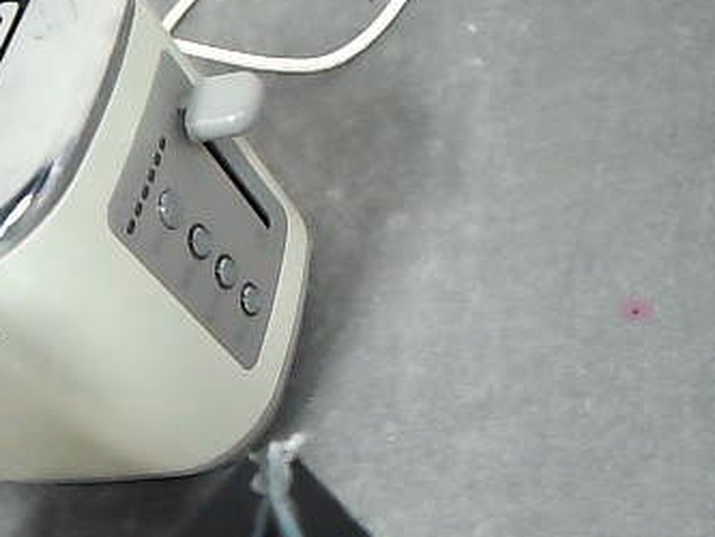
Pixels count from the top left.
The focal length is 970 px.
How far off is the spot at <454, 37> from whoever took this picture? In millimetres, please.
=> 530 millimetres
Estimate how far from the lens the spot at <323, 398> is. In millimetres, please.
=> 431 millimetres
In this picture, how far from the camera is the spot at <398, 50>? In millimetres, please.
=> 543 millimetres
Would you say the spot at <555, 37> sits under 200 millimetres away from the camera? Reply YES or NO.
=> NO
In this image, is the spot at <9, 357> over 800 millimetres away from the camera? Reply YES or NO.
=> NO
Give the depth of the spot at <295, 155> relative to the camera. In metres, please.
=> 0.528 metres
